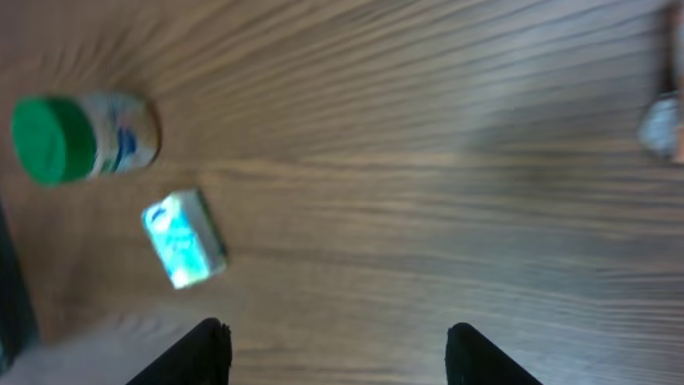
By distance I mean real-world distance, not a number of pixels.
- pixel (641, 157) → pixel (42, 161) length: 38.9 cm.
- pixel (77, 363) or pixel (42, 161) farther away: Pixel (77, 363).
- lens-to-pixel (229, 84) distance: 31.8 cm.
- pixel (292, 165) ↔ pixel (485, 323) distance: 17.2 cm.
- lens-to-pixel (461, 297) distance: 27.2 cm.
- sensor-to-pixel (641, 157) distance: 20.9 cm.
